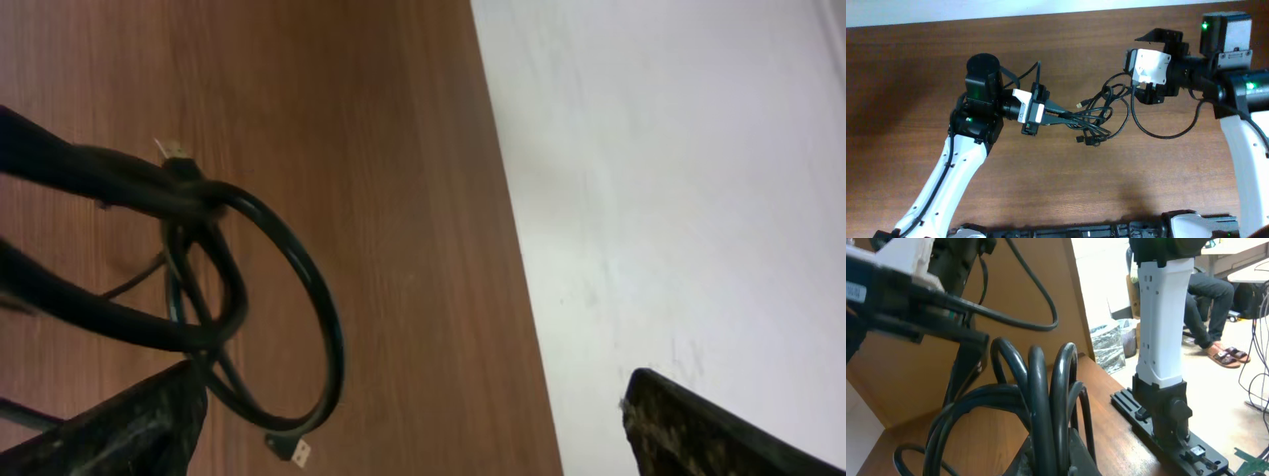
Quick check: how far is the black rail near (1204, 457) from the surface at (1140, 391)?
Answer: That's roughly 15.4 centimeters.
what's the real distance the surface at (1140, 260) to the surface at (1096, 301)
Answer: Roughly 219.5 centimeters in a straight line.
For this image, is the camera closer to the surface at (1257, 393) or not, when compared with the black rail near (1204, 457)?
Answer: Nope
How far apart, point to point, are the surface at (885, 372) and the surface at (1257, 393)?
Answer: Close to 208.6 centimeters.
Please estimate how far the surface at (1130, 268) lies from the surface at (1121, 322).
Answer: Just about 53.3 centimeters.
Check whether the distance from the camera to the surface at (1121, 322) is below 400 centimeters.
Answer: Yep
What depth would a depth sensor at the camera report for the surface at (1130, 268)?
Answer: I'd say 232.0 centimeters.
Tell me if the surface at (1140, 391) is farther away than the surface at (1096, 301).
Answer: Nope
